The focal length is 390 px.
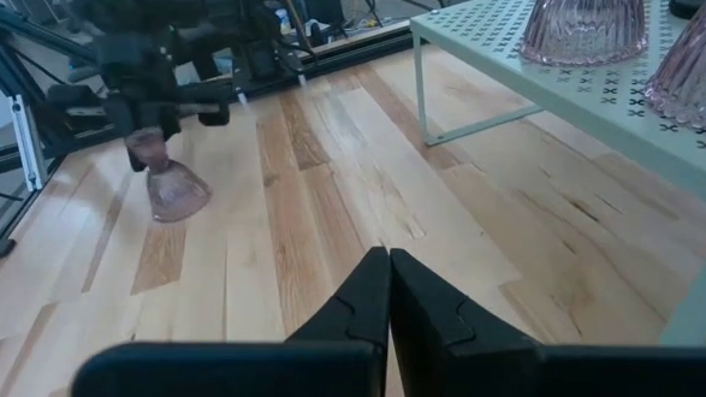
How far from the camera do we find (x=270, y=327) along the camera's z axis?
0.290m

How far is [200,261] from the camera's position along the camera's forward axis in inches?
14.33

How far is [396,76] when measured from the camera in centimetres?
61.3

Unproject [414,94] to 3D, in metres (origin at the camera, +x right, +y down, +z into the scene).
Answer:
(0.086, -0.146, 0.549)

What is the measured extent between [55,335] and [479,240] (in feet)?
1.187

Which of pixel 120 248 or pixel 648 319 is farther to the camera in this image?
pixel 120 248

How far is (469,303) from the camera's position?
73mm

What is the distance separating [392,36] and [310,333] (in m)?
0.740

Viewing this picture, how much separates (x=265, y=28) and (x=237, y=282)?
44.6 centimetres

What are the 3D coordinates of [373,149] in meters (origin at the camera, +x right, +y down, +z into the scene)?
(0.024, -0.057, 0.457)

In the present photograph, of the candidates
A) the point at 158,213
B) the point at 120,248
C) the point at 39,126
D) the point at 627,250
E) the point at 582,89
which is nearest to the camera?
the point at 582,89

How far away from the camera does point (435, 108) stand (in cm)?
50.1

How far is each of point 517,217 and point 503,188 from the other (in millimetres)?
41

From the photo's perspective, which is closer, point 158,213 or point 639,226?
point 639,226

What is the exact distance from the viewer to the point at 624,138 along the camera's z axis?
0.167 m

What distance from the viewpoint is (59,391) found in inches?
11.13

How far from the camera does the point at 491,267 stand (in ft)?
0.953

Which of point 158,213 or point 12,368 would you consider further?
point 158,213

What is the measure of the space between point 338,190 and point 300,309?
5.73 inches

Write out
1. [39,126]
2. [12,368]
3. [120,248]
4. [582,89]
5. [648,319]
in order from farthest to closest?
[39,126] > [120,248] > [12,368] > [648,319] > [582,89]

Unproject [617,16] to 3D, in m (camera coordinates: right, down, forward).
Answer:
(0.144, -0.099, 0.211)

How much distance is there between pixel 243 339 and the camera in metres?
0.286

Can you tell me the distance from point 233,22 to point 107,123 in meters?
0.284
